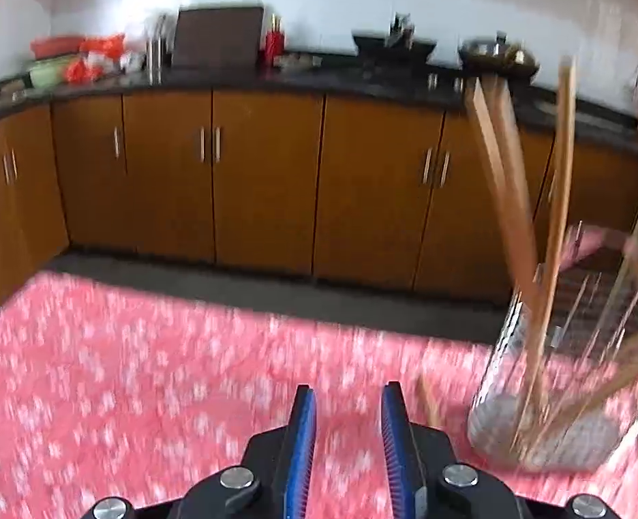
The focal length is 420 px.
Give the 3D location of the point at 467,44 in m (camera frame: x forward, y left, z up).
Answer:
(1.332, -0.524, 0.799)

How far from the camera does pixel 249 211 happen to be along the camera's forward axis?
1.49m

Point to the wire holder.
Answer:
[570,380]

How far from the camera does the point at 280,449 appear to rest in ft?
0.28

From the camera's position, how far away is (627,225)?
4.077 feet

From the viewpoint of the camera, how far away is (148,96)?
133.5cm

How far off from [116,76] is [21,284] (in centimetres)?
96.5

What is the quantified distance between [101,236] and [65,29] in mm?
1296

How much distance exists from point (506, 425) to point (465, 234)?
1185mm

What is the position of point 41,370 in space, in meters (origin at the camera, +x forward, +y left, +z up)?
(0.317, 0.259, -0.096)

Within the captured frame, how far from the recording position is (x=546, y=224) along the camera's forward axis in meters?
1.32

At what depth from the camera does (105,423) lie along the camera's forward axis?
0.923ft

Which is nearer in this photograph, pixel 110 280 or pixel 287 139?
pixel 287 139

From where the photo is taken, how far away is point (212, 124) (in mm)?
1356

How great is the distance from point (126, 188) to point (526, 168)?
1.46 metres

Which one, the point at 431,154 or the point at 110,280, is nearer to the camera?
the point at 431,154

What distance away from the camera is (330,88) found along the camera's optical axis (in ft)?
4.08

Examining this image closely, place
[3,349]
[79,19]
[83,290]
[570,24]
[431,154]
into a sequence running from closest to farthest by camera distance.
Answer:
[3,349] < [83,290] < [431,154] < [570,24] < [79,19]
